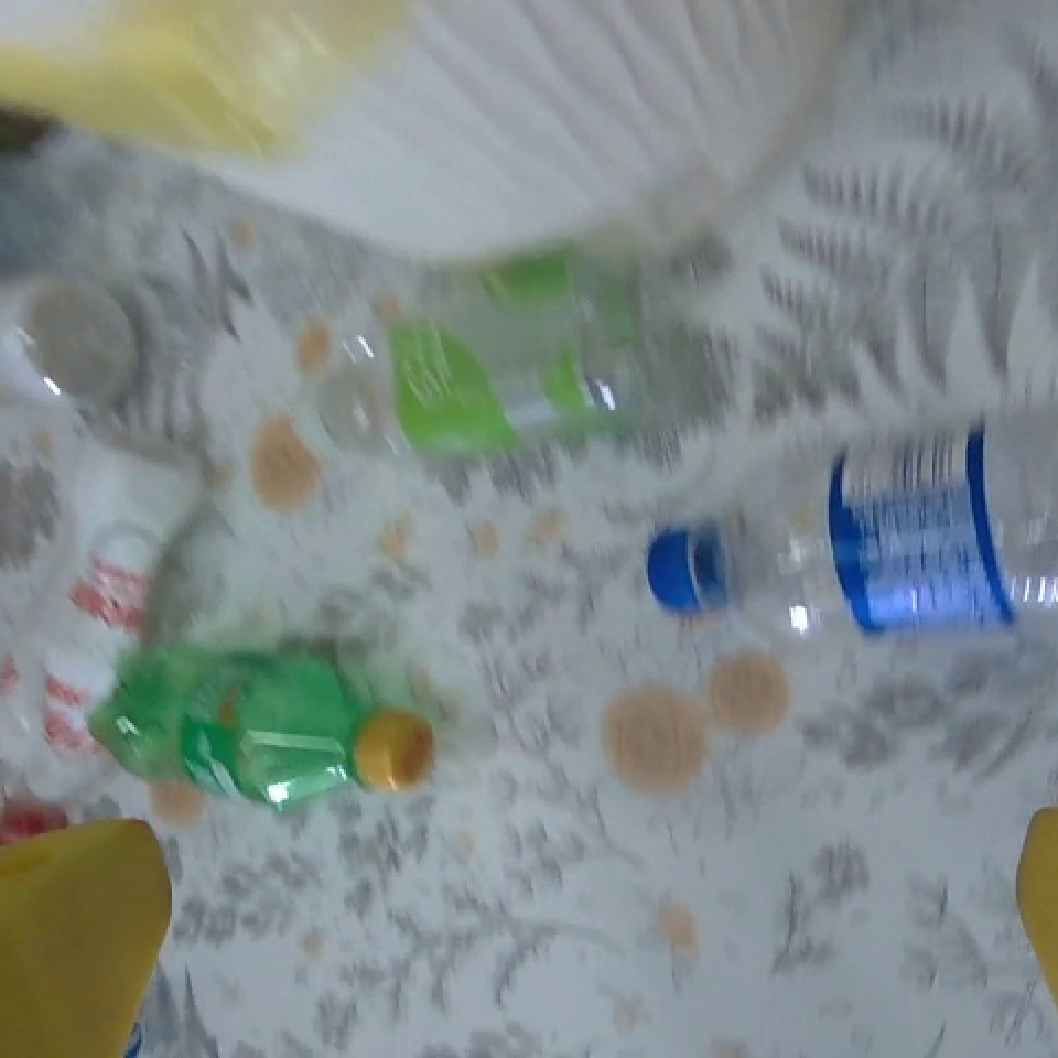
the green-labelled bottle near 272,728 span across - 57 mm
lens-to-blue label near 909,512 distance - 224 mm
required jaw opening for the blue label near 909,512 - 39 mm
width (the blue cap near 682,560) - 24 mm
